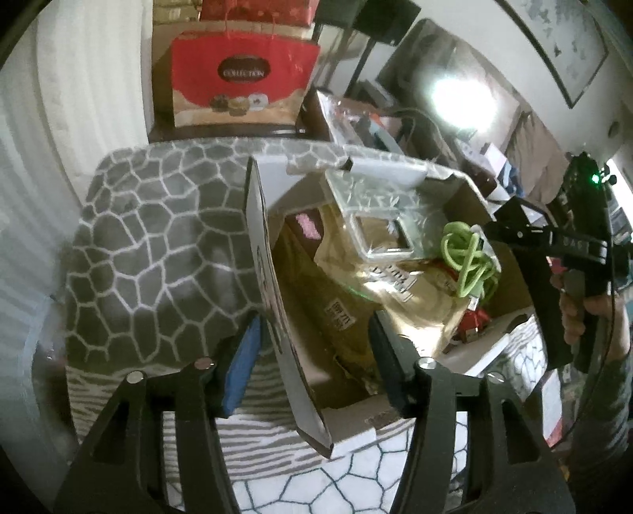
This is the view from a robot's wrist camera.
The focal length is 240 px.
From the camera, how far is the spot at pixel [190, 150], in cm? The depth is 21.7 centimetres.
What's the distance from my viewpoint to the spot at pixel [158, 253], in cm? That's 16.3 centimetres.
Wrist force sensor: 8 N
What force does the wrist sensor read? The wrist force sensor reads 8 N.
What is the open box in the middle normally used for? It is normally used for holding and carrying things.
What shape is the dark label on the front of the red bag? The dark label on the red bag is oval.
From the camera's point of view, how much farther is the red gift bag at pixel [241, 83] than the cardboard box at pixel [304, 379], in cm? Looks like 33.7 centimetres.
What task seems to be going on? Packing or unpacking a box
